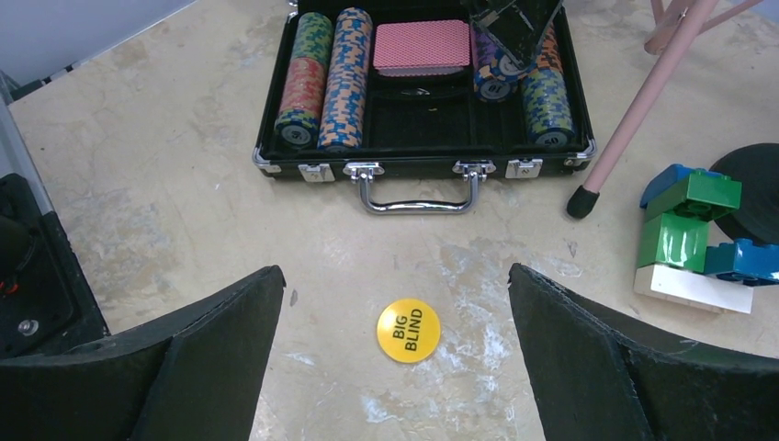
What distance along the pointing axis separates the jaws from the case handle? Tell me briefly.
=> Approx. 7.4 inches.
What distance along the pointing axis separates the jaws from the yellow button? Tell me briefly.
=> Approx. 3.0 inches.
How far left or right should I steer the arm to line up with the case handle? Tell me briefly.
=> About 1.0 inches left, I think.
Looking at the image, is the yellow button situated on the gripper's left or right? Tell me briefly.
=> Should be right.
